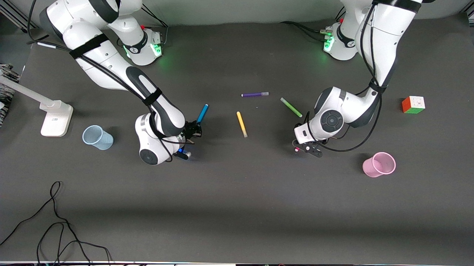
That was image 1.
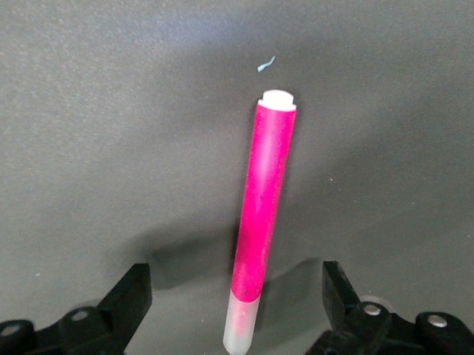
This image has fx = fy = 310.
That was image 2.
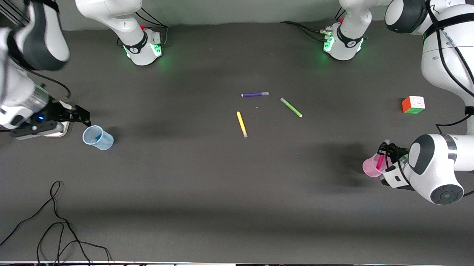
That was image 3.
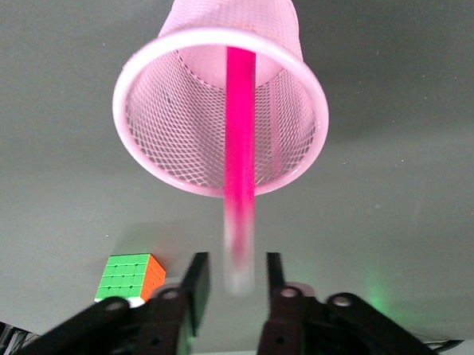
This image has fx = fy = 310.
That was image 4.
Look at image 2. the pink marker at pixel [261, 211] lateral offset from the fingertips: Right: 12 millimetres.
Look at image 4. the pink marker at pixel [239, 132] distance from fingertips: 86 millimetres.
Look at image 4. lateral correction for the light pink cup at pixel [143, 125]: Left: 43 millimetres.
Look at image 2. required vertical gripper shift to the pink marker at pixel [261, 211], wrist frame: Up: 47 millimetres.
